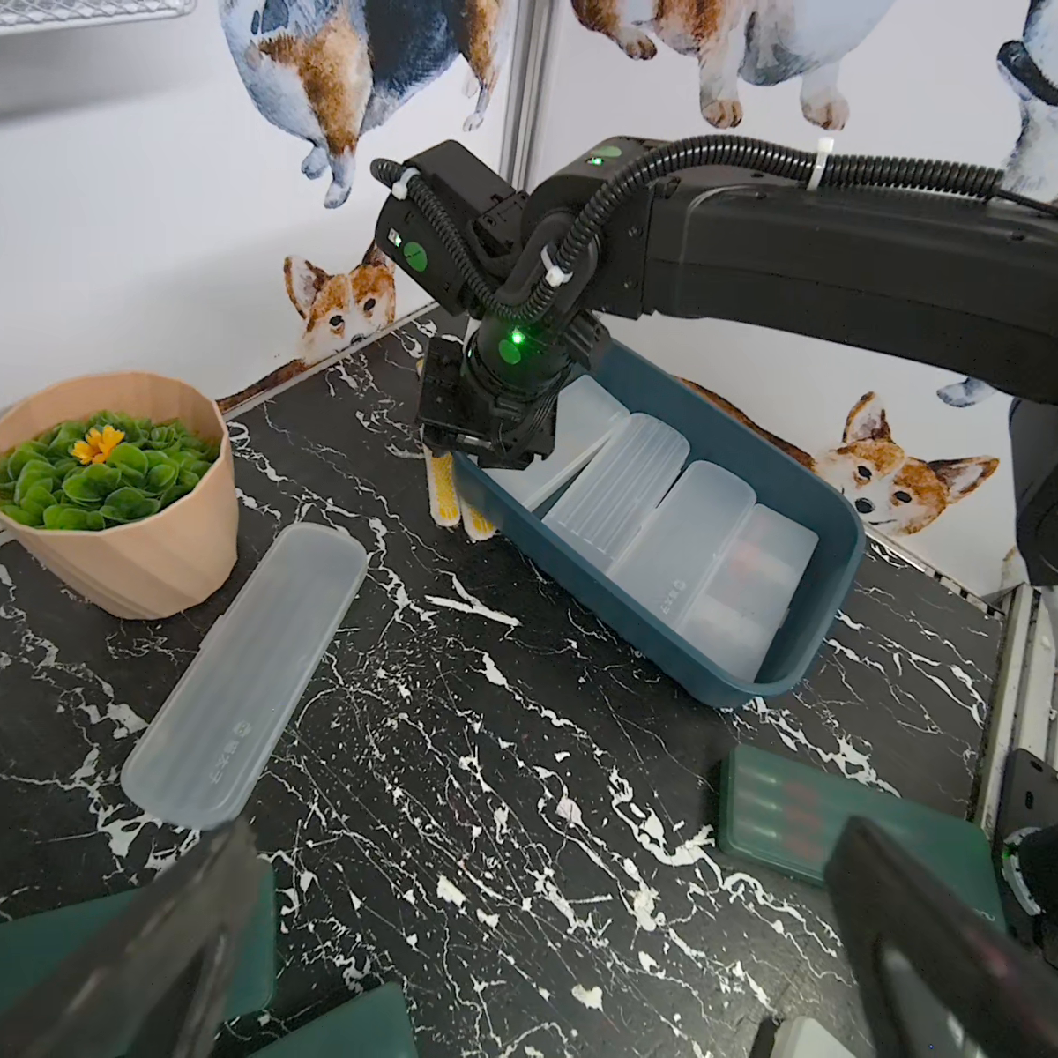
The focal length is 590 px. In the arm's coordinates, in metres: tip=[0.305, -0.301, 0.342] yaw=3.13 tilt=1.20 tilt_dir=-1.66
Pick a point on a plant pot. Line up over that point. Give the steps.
Plant pot: at (148, 567)
Spot straight below the gripper: (438, 1009)
Error right in the picture ~ -0.213 m
Error up in the picture ~ 0.202 m
Picture right, in the arm's axes = (cos(yaw), sin(yaw)) = (cos(3.13), sin(3.13)) = (-1.000, 0.012)
Picture up, in the arm's axes = (-sin(yaw), cos(yaw)) = (-0.012, -1.000)
Move = error right * picture right + error up * picture up = -0.213 * (-1.000, 0.012) + 0.202 * (-0.012, -1.000) = (0.211, -0.205) m
Goal = tip + move = (0.305, -0.301) + (0.211, -0.205) = (0.516, -0.506) m
Length of the move = sqrt(0.211**2 + (-0.205)**2) = 0.294 m
Lined up to begin with (within 0.02 m)? 0.294 >= 0.02, so no
